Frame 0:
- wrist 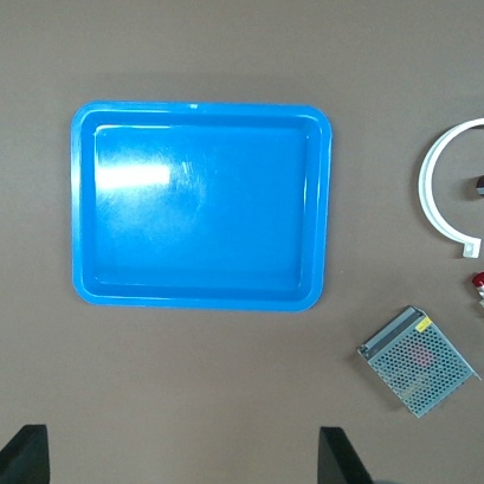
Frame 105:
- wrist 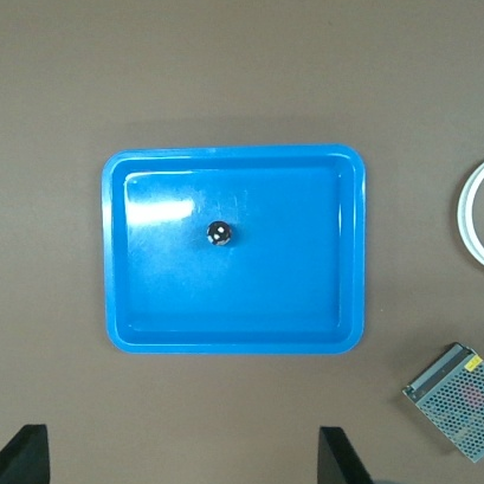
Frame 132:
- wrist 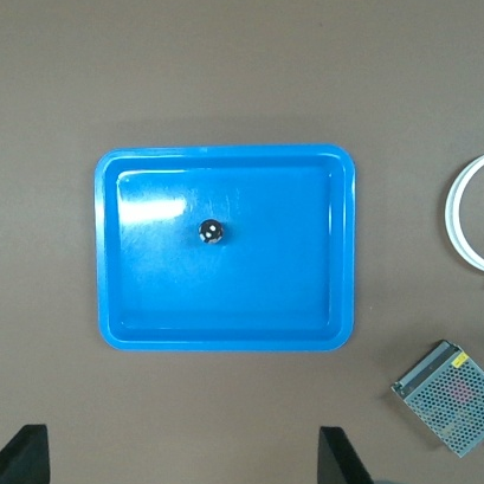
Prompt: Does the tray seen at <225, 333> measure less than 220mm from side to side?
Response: no

